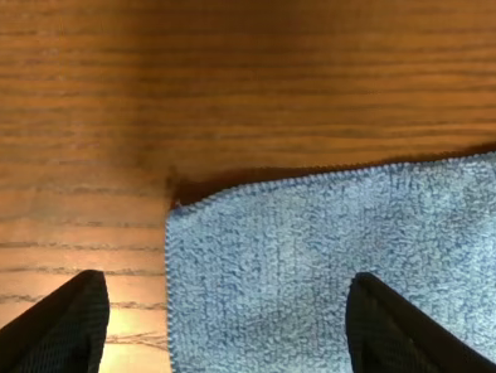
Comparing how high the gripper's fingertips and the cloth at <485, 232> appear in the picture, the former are lower.
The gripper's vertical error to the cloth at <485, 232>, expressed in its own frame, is 1.3 in down.
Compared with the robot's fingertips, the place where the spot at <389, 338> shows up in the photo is lower.
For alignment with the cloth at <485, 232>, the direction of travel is right.
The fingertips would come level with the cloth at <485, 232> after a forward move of 2.5 in.
